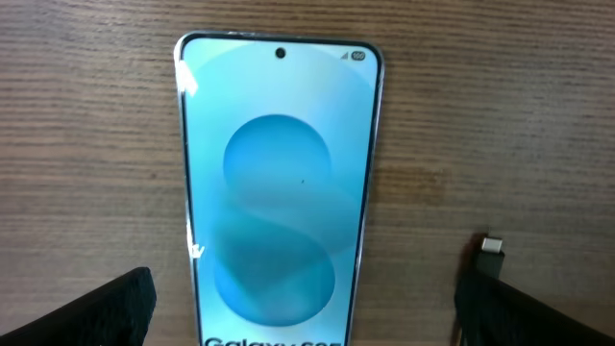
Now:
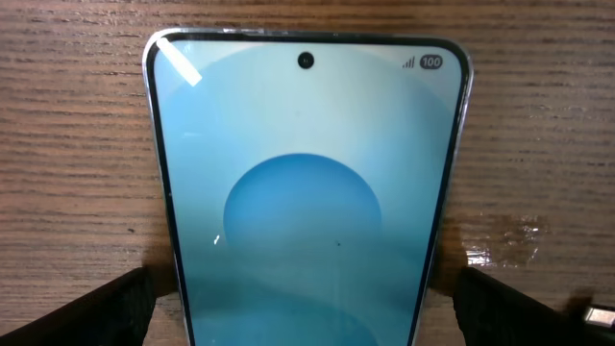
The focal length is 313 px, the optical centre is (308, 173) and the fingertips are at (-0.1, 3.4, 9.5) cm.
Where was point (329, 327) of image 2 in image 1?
[295, 249]
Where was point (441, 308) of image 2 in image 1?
[381, 241]
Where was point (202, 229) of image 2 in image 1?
[208, 168]
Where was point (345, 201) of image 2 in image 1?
[306, 149]
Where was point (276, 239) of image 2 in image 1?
[259, 177]
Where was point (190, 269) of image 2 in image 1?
[197, 202]
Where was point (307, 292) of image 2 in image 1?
[280, 219]
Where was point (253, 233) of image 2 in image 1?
[243, 172]
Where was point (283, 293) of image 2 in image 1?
[263, 220]
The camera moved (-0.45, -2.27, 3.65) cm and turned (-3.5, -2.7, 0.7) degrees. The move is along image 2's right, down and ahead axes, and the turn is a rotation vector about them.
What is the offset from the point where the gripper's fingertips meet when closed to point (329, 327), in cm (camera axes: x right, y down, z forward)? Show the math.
Match in image 1: (295, 249)
Lens distortion: small
Without the rotation = (295, 249) rotated by (3.5, 2.7, -0.7) degrees = (311, 229)
Parallax in y = 229 - 327 = -98 px
Pixels from centre = 229 - 173 = 56 px
Depth = (focal length * move down - pixels from centre * move ahead) / parallax = (313 * (-2.27) - 56 * 3.65) / (-98) = (-710.51 - 204.4) / (-98) = -914.91 / (-98) = 9.3 cm
Right of the camera = (x - centre x) * depth / focal length = (329 - 308) * 9.3 / 313 = 0.6 cm
Down from the camera = (y - centre y) * depth / focal length = (327 - 173) * 9.3 / 313 = 4.6 cm
From the fingertips = (right, down, depth) - fingertips = (0.6, 4.6, 9.3) - (-0.1, 3.4, 9.5) = (0.7, 1.2, -0.2) cm
Between the fingers? maybe
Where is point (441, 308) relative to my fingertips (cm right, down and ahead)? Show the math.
Match in image 1: (381, 241)
Lens distortion: small
Without the rotation = (381, 241) rotated by (3.5, 2.7, -0.7) degrees = (397, 221)
Parallax in y = 221 - 308 = -87 px
Pixels from centre = 221 - 173 = 48 px
Depth = (focal length * move down - pixels from centre * move ahead) / parallax = (313 * (-2.27) - 48 * 3.65) / (-87) = (-710.51 - 175.2) / (-87) = -885.71 / (-87) = 10.2 cm
Right of the camera = (x - centre x) * depth / focal length = (441 - 308) * 10.2 / 313 = 4.3 cm
Down from the camera = (y - centre y) * depth / focal length = (308 - 173) * 10.2 / 313 = 4.4 cm
From the fingertips = (right, down, depth) - fingertips = (4.3, 4.4, 10.2) - (-0.1, 3.4, 9.5) = (4.4, 1.0, 0.7) cm
Between the fingers? maybe
